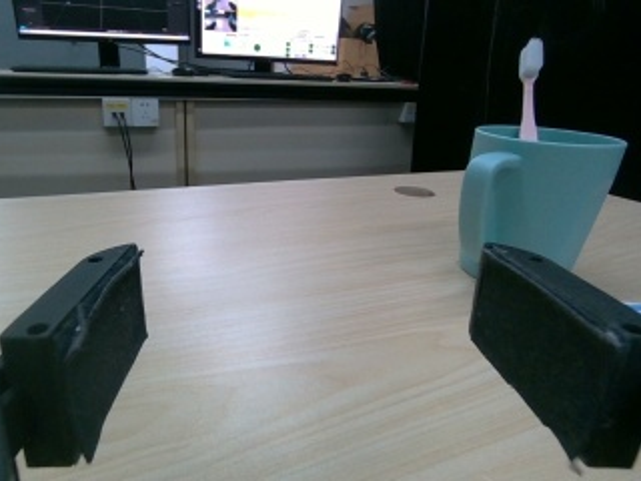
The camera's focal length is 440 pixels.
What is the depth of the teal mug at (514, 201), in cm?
28.4
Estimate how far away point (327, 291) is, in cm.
28.3
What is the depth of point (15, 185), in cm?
128.5
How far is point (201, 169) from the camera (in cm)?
152.5
